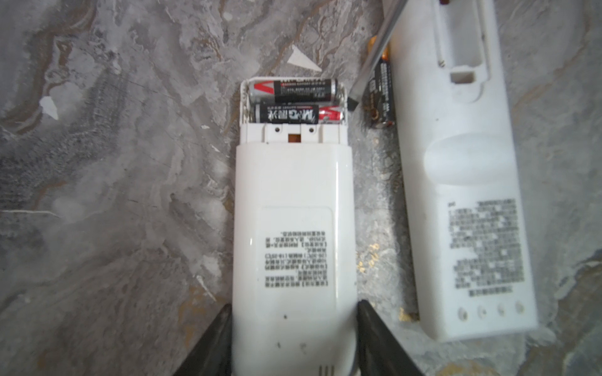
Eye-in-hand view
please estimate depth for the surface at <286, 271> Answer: 8.6 cm
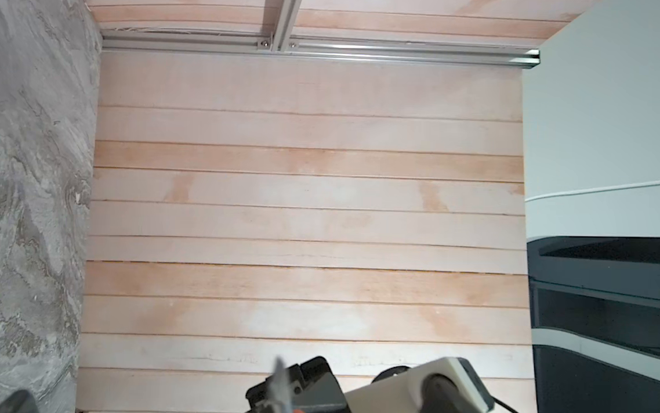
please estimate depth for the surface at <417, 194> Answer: 93.3 cm
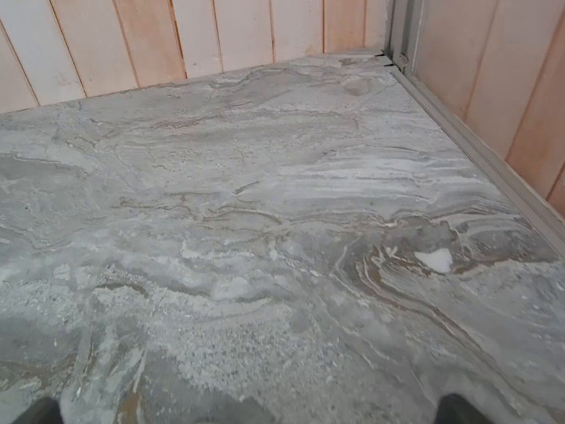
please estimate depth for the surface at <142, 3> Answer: 43.7 cm
